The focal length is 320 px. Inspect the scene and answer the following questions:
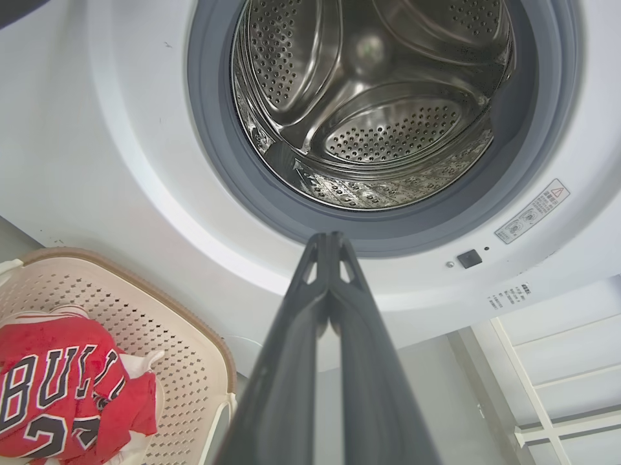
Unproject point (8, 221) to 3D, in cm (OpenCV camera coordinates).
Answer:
(-42.0, -1.5, 45.5)

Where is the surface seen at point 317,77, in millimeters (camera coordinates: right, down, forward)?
(14, -320, 647)

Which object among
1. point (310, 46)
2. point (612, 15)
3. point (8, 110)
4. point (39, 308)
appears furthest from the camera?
point (310, 46)

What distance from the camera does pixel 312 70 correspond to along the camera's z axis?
64.1 centimetres

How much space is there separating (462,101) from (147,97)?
1.913 feet

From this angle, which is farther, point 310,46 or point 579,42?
point 310,46

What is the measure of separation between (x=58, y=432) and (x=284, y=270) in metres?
0.285

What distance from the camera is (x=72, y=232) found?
0.427m

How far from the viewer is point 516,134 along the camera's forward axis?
28.6cm

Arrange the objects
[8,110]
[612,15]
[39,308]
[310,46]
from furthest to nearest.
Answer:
[310,46], [39,308], [8,110], [612,15]

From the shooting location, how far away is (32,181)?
15.07 inches

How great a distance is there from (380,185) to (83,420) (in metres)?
0.617

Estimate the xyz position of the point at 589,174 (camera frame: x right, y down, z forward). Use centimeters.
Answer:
(26.7, -5.6, 27.9)

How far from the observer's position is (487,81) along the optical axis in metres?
0.588

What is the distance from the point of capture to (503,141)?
1.006ft

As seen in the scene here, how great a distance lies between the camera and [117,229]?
408 millimetres

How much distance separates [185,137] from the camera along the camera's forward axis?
33.6cm

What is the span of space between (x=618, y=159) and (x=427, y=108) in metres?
0.439

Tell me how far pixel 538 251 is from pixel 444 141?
434 mm

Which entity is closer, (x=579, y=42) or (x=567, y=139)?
(x=579, y=42)

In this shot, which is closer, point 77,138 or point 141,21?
point 141,21

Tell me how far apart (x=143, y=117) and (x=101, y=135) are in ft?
0.150

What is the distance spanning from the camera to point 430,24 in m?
0.535
